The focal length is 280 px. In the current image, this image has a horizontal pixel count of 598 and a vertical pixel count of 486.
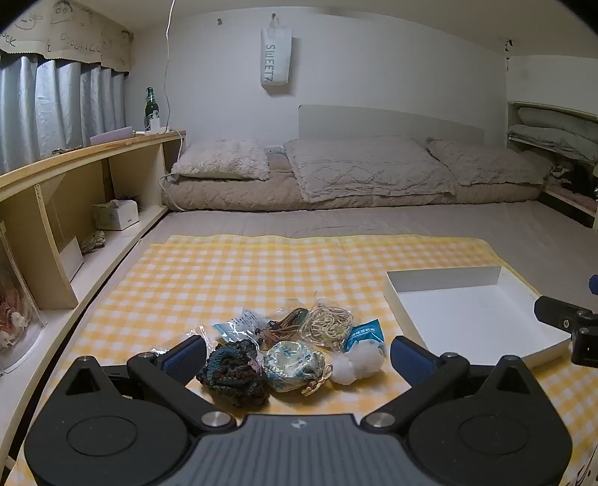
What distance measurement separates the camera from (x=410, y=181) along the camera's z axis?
103.9 cm

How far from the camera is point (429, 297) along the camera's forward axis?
51.1 cm

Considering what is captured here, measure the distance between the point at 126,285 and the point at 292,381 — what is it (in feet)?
1.430

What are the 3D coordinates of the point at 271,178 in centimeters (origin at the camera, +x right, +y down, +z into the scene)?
(-10.3, -36.4, 102.6)

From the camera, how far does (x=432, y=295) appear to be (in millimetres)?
513

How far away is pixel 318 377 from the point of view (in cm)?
31.7

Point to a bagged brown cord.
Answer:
(286,323)

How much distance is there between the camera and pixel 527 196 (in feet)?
3.585

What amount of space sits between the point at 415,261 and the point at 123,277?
0.699m

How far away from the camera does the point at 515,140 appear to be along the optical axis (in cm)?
121.2

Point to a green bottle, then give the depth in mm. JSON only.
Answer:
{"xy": [150, 110], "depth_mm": 1004}

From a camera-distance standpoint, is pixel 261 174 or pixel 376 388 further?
pixel 261 174

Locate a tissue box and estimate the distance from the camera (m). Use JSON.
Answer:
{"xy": [116, 215], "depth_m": 0.724}

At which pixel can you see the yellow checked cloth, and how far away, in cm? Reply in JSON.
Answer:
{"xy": [224, 284], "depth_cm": 55.6}

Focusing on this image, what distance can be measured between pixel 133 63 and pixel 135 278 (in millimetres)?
1214

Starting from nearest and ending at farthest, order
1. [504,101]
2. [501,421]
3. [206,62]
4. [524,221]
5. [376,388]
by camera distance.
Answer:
[501,421] < [376,388] < [524,221] < [206,62] < [504,101]

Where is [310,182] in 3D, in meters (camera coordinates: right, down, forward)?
(0.044, -0.332, 0.995)

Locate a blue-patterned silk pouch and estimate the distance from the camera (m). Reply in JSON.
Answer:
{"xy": [293, 366], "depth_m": 0.313}

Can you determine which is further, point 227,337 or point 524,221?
point 524,221

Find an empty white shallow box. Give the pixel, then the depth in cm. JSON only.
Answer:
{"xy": [475, 318], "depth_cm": 44.4}

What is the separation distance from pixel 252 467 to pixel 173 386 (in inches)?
1.61

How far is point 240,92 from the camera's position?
1.097 metres

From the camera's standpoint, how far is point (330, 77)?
110.0 cm
